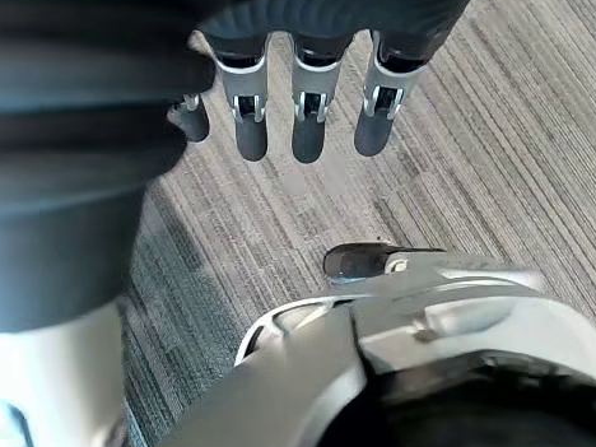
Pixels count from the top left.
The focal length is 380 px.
Query: Give me the depth of pixel 40,303. I need it in centimetres.
Result: I'd estimate 5.8 centimetres.
Query: Along the optical axis, what's the offset from pixel 504,302 to pixel 187,329, in centimetres?
Result: Close to 43.6 centimetres.
Query: distance from pixel 40,303 to pixel 366,3, in centimetres?
Result: It's about 8.3 centimetres.
Query: Say which is more distant from the camera: pixel 367,228 or pixel 366,3.
Result: That's pixel 367,228.
Query: What's the z-distance of pixel 208,357 from the camera, in centimetres?
Result: It's about 57.0 centimetres away.
Query: Can you tell how far pixel 231,204 is from the camera, in centimetres?
Result: Approximately 59.3 centimetres.
Query: How much is the distance from pixel 187,329 to pixel 504,302, in centimetres?
Result: Roughly 51.7 centimetres.
